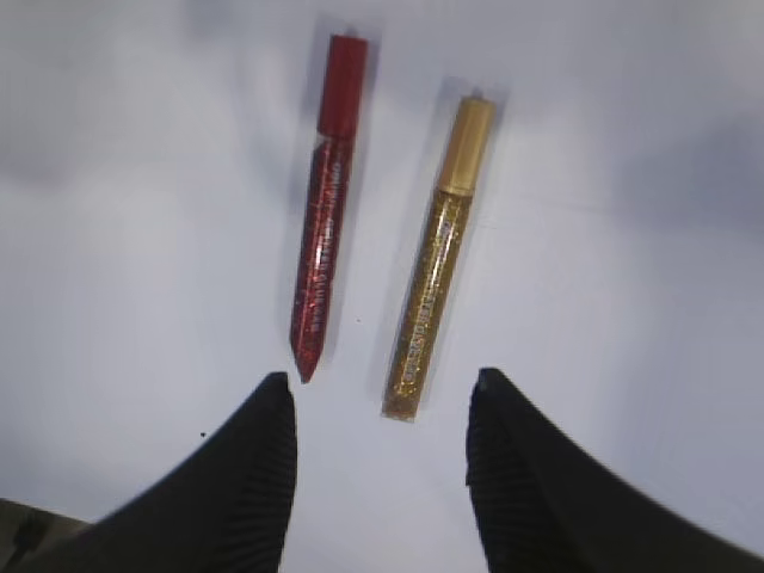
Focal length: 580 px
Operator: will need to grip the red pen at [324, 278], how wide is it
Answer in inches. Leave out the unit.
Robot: 0.5
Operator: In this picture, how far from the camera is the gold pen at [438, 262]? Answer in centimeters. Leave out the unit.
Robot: 21.1
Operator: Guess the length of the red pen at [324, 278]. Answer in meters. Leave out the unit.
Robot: 0.126
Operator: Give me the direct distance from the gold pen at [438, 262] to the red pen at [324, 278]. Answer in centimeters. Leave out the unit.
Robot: 4.4
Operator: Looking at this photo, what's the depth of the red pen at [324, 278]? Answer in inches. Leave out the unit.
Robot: 8.6
